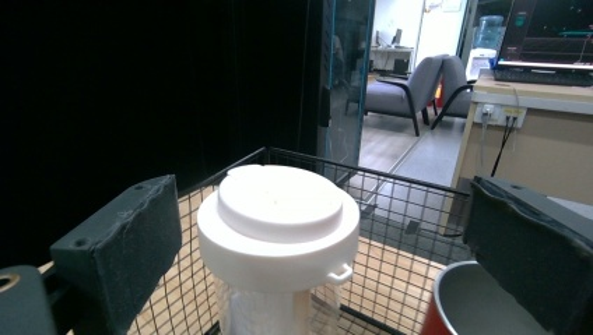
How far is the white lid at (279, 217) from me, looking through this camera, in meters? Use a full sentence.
The white lid at (279, 217) is at a depth of 0.134m.
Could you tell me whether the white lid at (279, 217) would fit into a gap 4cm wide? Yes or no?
no
